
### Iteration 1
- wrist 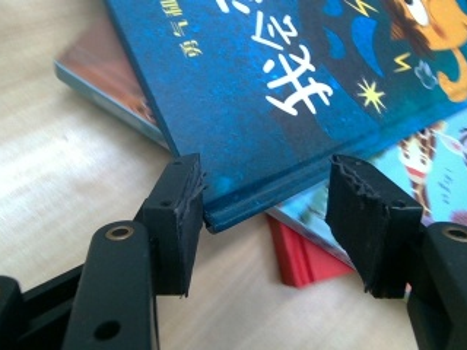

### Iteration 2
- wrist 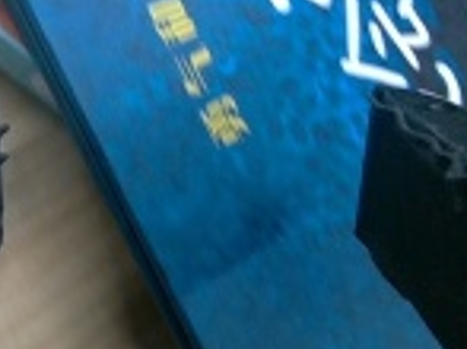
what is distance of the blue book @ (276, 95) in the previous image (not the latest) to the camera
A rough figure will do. 13 cm.
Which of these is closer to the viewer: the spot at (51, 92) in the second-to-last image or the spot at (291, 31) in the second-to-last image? The spot at (51, 92) in the second-to-last image.

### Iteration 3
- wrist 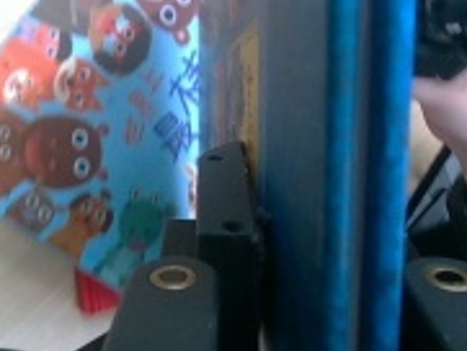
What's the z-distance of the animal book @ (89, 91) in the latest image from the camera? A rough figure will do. 32 cm.
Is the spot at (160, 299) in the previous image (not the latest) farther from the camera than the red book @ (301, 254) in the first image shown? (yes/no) No.
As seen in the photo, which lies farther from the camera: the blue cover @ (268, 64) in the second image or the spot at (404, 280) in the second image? The blue cover @ (268, 64) in the second image.
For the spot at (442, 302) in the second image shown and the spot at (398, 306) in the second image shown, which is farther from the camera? The spot at (398, 306) in the second image shown.
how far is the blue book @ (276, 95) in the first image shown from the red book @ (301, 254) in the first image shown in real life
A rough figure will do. 7 cm.
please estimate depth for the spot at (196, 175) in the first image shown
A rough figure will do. 9 cm.
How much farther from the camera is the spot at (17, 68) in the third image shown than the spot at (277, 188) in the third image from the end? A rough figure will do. 18 cm.
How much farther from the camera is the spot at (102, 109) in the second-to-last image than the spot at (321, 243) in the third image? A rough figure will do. 4 cm.
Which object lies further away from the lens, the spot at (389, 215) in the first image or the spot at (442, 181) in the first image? The spot at (442, 181) in the first image.
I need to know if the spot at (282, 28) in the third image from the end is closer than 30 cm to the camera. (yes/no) Yes.
